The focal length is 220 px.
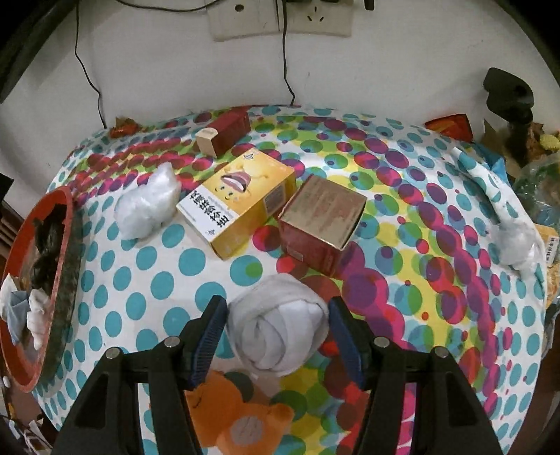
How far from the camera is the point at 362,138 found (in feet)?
0.724

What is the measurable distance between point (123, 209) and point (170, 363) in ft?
0.490

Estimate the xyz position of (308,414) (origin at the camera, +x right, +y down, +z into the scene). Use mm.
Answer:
(21, 112, 105)

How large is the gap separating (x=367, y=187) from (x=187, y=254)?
0.564ft

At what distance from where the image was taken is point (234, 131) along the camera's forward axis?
217 mm

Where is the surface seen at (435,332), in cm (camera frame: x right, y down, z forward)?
(12.0, 6.8, 11.8)

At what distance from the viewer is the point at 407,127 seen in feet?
0.760

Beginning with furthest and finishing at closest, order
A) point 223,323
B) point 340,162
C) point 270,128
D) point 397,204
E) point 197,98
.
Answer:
point 197,98
point 270,128
point 340,162
point 397,204
point 223,323

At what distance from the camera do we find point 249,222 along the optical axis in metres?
0.157

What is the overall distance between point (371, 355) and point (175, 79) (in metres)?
0.381

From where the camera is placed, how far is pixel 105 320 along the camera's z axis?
143mm

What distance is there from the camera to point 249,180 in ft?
0.521

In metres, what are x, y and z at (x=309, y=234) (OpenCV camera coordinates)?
(0.018, -0.004, 0.117)

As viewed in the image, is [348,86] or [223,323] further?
[348,86]

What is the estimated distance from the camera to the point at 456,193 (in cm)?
17.4

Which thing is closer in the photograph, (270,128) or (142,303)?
(142,303)

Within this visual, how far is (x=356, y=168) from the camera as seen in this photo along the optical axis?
0.197 m

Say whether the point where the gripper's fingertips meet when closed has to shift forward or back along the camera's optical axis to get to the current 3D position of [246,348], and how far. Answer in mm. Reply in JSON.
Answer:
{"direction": "back", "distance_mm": 31}

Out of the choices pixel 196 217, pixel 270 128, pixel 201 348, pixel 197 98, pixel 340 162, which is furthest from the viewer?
pixel 197 98

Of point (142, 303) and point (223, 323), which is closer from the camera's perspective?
point (223, 323)

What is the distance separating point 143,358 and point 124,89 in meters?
0.408

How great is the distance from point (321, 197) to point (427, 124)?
27.3cm

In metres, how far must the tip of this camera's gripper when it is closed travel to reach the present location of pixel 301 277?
0.030

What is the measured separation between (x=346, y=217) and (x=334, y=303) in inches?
1.93

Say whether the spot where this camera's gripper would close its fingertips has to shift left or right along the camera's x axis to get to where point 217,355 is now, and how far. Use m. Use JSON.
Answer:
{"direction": "left", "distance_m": 0.042}

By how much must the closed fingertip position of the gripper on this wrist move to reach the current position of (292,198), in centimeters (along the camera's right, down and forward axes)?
(0.9, -6.3, 0.0)

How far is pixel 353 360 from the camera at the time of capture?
0.237ft
